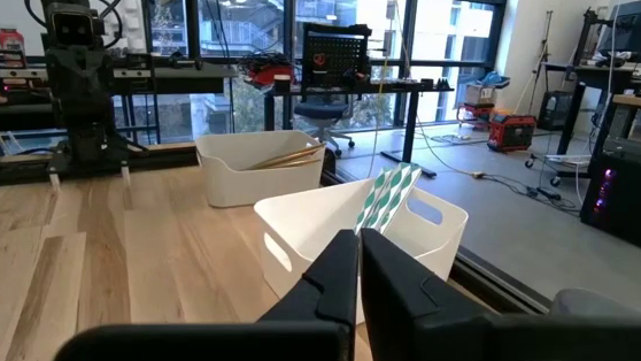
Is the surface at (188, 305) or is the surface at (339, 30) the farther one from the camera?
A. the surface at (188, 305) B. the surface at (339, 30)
B.
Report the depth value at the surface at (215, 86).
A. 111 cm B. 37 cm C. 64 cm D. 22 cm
A.
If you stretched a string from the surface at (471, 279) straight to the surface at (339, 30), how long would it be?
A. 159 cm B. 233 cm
B.
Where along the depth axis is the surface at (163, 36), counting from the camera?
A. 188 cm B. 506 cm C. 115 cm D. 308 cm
D.
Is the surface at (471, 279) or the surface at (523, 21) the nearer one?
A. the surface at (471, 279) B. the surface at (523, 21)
A.
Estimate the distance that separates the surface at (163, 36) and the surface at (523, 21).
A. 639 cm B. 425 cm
B.
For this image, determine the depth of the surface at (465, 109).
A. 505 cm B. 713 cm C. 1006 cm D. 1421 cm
A.
